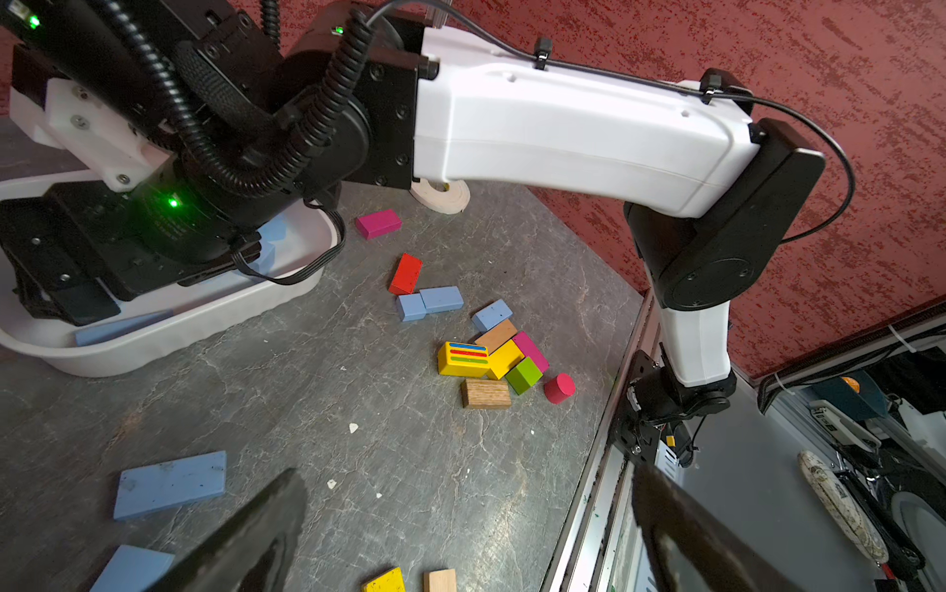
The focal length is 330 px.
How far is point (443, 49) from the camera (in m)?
0.16
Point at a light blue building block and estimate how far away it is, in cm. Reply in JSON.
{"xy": [172, 484], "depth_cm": 24.3}
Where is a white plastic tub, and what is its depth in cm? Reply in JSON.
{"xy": [228, 299], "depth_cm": 27.8}
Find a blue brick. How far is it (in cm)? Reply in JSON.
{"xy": [497, 311], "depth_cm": 48.2}
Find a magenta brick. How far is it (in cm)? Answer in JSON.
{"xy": [379, 223], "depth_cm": 47.8}
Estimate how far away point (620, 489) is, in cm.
42.6
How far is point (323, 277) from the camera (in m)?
0.41
